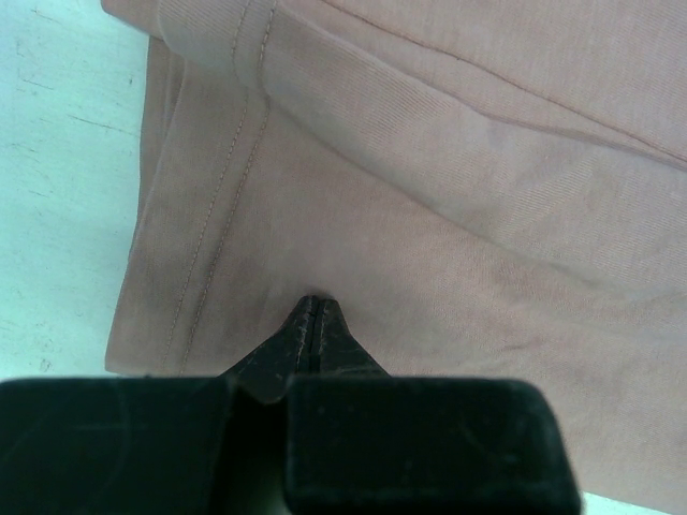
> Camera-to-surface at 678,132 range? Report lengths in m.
0.130
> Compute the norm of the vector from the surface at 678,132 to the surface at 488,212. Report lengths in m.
0.065
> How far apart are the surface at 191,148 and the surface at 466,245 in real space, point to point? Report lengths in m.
0.095
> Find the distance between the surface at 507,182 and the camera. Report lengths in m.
0.125
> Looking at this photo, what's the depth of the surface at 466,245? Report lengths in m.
0.143
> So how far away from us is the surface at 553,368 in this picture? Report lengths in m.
0.155
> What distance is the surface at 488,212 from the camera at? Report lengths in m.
0.128
